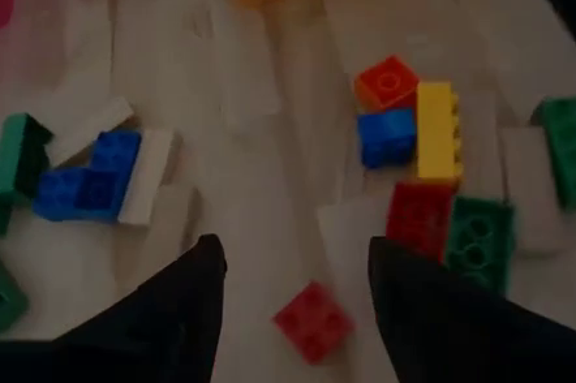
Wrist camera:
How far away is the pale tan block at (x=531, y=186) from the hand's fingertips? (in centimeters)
It measures 19.1 cm.

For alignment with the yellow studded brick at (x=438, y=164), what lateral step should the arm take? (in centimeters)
That's 8.7 cm right.

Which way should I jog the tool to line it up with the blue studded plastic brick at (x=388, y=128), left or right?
Right, as far as I can tell.

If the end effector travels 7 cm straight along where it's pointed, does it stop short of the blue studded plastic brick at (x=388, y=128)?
Yep

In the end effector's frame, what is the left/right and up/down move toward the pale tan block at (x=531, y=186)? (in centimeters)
It's 14.1 cm right and 2.6 cm down.

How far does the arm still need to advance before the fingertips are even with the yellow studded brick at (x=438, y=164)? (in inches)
Still 5.0 in.

